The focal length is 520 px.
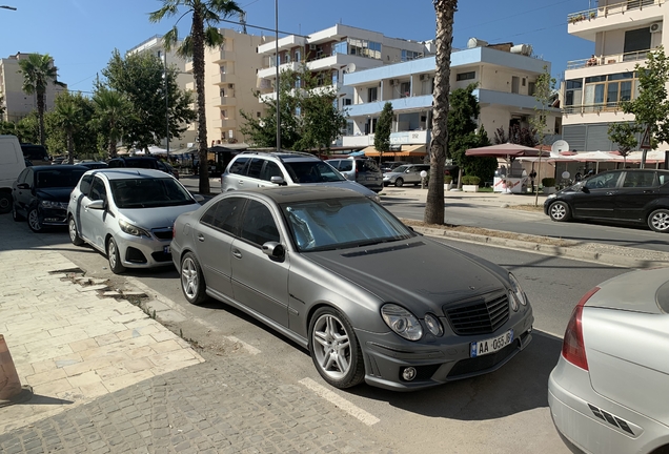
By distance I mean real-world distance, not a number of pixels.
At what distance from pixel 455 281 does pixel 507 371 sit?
102cm

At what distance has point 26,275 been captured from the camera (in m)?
7.92

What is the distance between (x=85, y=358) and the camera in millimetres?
4824

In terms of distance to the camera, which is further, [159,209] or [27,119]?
[27,119]

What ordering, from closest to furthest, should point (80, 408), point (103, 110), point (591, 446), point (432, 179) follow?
point (591, 446) → point (80, 408) → point (432, 179) → point (103, 110)

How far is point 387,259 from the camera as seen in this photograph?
4.59m

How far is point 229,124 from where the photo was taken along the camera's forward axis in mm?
66688

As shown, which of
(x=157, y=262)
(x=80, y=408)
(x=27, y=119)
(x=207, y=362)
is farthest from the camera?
(x=27, y=119)

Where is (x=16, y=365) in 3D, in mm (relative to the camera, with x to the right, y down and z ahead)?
(-2901, 1261, 4703)

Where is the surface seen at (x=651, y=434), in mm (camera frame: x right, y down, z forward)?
(1466, 960, 2385)

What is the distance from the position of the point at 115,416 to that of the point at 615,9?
38778 millimetres

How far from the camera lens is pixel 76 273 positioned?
8.12m

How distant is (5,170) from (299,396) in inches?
646

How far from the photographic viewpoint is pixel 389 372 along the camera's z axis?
3.75 metres

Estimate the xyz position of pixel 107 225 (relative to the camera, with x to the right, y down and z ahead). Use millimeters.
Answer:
(-3670, -26, 8352)

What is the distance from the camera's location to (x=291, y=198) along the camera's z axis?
5.34 metres

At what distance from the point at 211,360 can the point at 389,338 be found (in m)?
1.90

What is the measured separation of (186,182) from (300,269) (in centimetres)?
3281

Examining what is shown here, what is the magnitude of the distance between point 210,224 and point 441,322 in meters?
3.33

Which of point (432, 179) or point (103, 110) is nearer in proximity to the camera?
point (432, 179)

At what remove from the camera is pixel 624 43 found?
33.7 m

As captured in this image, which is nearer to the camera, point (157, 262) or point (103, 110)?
point (157, 262)

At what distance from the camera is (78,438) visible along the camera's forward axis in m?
3.52
